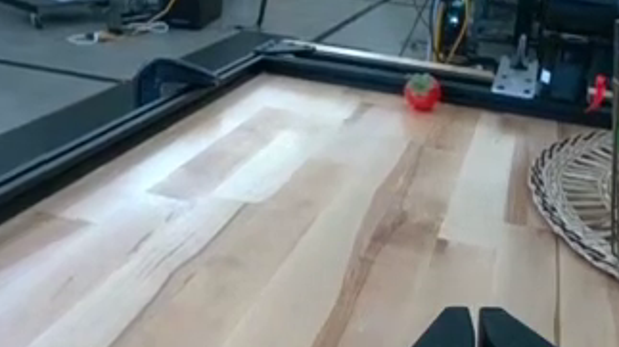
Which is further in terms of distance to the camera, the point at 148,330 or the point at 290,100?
the point at 290,100

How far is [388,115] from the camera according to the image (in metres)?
0.492

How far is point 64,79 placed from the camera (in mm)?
2501

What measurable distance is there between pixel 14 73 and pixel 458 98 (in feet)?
7.664

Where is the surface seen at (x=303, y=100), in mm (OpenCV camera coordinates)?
(-2, -57, 511)

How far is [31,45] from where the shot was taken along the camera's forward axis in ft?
9.176

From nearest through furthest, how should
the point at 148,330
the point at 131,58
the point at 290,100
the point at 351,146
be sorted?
the point at 148,330
the point at 351,146
the point at 290,100
the point at 131,58

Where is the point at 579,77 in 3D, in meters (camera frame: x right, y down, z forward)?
(0.255, -0.092, 0.560)

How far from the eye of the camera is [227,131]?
45.8 cm

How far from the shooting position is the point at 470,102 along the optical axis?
0.530 meters

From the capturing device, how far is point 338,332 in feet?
0.941

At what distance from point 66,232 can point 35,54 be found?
8.496 feet

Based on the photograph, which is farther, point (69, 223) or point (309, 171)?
point (309, 171)

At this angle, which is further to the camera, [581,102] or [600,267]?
[581,102]

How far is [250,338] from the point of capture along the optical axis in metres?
0.284

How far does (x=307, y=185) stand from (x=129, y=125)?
0.450 ft

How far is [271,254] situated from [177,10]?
3.170m

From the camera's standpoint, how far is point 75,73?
8.406 ft

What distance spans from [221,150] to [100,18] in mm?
3028

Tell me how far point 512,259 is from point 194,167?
20.7 cm

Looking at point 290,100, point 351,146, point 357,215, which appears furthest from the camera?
point 290,100

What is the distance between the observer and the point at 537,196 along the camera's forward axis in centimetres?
39.2

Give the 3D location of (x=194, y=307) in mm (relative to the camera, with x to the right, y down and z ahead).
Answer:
(-53, 64, 302)
